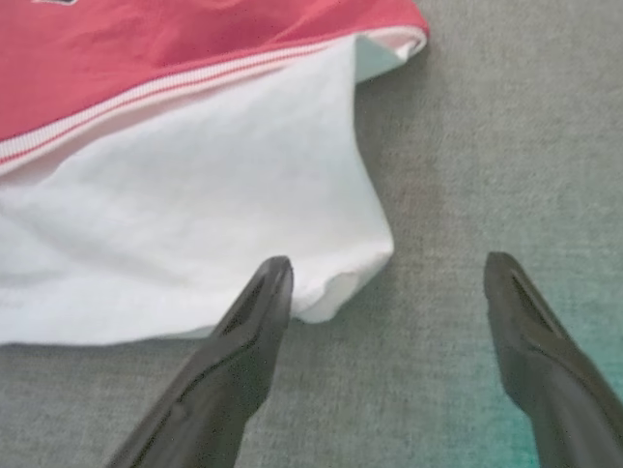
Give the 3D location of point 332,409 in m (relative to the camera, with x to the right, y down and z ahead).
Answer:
(0.005, 0.038, 0.104)

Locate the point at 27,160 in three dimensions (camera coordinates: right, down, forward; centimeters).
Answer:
(-8.7, -2.3, 16.0)

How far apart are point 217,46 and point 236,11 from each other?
0.014 m

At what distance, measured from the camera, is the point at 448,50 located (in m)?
0.162

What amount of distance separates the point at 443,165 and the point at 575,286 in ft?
0.160

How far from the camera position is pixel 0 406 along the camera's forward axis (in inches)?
5.10

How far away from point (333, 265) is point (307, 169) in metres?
0.024

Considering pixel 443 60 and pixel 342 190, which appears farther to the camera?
pixel 443 60

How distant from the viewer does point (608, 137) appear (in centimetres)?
12.3

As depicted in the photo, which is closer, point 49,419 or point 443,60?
point 49,419

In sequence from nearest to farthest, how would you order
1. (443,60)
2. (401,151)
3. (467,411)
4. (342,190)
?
(467,411) → (342,190) → (401,151) → (443,60)

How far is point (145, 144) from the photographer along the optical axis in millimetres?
143

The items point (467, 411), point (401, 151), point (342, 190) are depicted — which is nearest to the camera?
point (467, 411)

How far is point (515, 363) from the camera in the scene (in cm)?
8.0

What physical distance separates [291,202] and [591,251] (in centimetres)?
7.5

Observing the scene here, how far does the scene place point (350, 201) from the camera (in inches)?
4.57

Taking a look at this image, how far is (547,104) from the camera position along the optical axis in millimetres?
135

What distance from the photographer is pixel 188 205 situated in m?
0.136

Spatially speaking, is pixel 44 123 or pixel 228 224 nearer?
pixel 228 224

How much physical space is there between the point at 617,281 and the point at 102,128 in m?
0.153

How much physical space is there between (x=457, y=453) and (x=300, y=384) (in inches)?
1.45

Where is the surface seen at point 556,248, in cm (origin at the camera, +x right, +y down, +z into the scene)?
(5.9, 0.4, 10.9)

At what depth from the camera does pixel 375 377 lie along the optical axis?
4.13 inches
